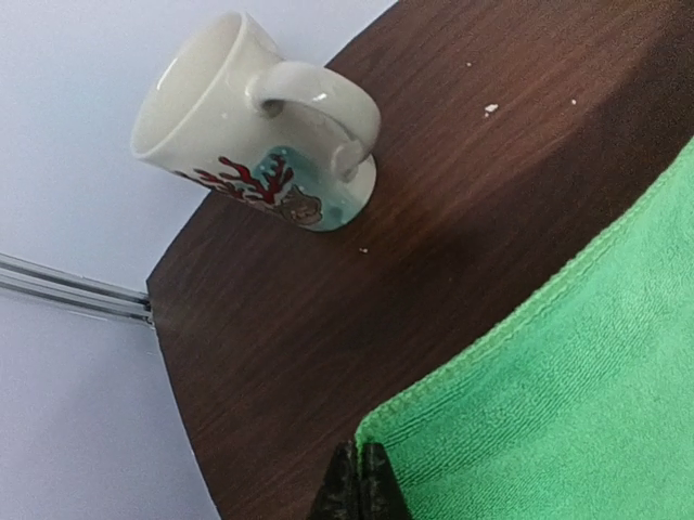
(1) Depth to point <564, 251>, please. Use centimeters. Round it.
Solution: Roughly 17 cm from the viewpoint.
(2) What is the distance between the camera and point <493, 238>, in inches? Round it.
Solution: About 8 in from the camera.
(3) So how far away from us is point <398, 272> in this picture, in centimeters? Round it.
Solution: The camera is 22 cm from point <398, 272>.
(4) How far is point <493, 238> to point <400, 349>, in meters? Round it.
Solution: I get 0.08 m.
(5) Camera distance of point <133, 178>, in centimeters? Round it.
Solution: Its depth is about 30 cm.
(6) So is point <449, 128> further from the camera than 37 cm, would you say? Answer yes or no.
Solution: no
